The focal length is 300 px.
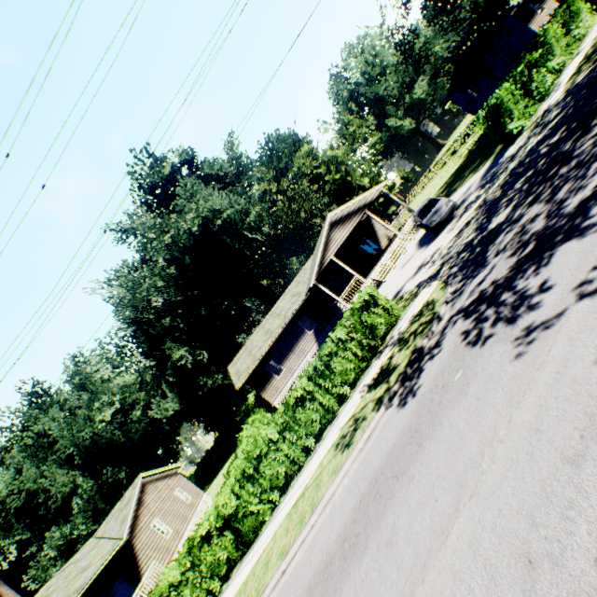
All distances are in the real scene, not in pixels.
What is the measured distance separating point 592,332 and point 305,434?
402 inches

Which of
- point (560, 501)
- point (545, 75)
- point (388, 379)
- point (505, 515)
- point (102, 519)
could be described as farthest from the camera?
point (102, 519)

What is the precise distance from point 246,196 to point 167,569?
5189 centimetres

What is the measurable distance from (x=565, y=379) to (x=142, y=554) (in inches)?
1019

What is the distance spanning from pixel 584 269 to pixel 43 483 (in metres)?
68.6

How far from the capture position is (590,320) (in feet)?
15.2

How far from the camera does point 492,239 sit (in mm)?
9938

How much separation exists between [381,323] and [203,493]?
2721 cm

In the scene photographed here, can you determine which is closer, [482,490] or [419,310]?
[482,490]

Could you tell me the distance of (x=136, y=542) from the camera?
19.6 m

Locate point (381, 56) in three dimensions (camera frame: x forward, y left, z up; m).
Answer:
(70.12, -19.61, 56.87)

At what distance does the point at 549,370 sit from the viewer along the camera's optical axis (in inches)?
185

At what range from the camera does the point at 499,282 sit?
7.78 metres

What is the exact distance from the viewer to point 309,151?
46000 mm

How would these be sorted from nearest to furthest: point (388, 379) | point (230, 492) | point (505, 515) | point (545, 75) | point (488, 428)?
point (505, 515) < point (488, 428) < point (388, 379) < point (230, 492) < point (545, 75)

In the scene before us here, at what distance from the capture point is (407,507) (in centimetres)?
553

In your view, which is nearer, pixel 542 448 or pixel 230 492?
pixel 542 448

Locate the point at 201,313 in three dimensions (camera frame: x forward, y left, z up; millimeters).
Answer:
(40750, 13307, -2101)

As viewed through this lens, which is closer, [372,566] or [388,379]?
[372,566]

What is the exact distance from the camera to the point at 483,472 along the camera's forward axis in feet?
15.0

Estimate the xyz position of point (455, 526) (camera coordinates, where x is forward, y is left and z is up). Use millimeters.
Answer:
(4414, -2324, -3373)

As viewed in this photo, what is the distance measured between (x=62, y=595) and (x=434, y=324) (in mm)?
22924

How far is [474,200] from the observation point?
15.3 meters
